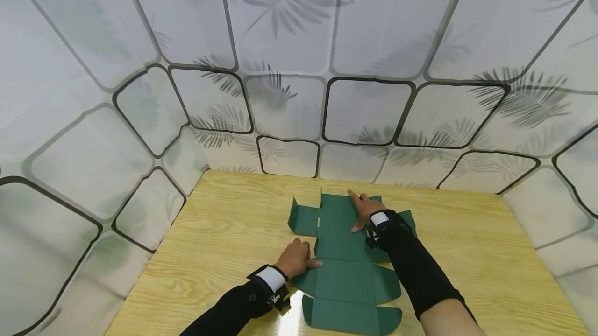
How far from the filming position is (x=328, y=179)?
0.777m

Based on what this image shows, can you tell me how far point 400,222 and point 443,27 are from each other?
0.419 m

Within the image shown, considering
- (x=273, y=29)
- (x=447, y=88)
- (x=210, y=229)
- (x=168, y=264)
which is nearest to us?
(x=273, y=29)

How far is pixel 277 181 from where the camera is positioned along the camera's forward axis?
76.8 cm

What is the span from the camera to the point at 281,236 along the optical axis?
61.7cm

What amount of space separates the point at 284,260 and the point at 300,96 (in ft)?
1.371

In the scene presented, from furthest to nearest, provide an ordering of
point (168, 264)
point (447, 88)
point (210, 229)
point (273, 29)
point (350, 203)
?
point (350, 203), point (210, 229), point (168, 264), point (447, 88), point (273, 29)

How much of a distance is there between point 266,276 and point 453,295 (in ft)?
1.029

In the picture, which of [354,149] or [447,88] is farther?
[354,149]

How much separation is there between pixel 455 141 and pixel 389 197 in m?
0.257

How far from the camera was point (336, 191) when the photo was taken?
734mm

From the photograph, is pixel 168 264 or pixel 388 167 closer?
pixel 168 264

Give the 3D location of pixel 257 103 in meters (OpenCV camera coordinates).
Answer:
(-0.102, -0.179, 0.564)

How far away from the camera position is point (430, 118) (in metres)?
0.551

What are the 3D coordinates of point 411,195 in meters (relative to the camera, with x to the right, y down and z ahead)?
(0.369, 0.102, 0.728)

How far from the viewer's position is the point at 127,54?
1.495ft

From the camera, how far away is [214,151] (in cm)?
73.8

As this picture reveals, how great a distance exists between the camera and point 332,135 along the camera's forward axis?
615 millimetres

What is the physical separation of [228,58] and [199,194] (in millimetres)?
460

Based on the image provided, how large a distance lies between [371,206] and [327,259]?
18.6 centimetres

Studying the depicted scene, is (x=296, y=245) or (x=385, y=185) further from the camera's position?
(x=385, y=185)

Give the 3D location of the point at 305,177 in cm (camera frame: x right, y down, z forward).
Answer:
(2.7, 3.6, 77.6)

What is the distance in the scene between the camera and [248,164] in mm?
764
